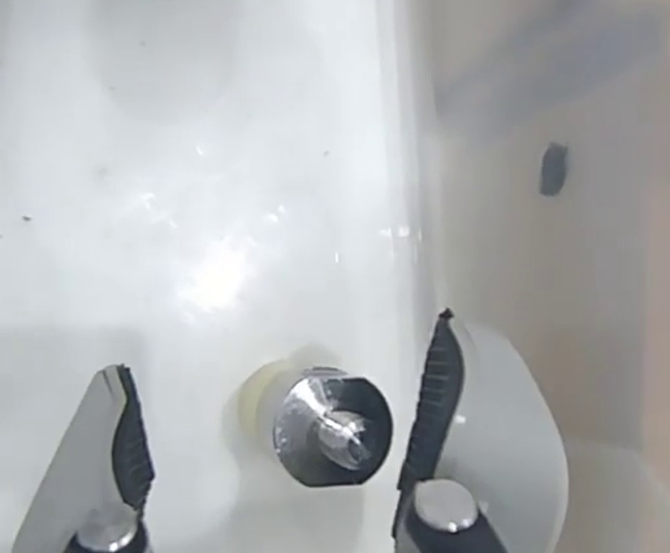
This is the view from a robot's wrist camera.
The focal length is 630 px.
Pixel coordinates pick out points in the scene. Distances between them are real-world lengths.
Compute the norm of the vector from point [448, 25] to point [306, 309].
Measured point to point, point [448, 25] and point [306, 309] are 83 millimeters apart.
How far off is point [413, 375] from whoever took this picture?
The depth of point [413, 375] is 179 millimeters.
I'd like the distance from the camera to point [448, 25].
From the lens, point [448, 25] is about 173 millimeters away.
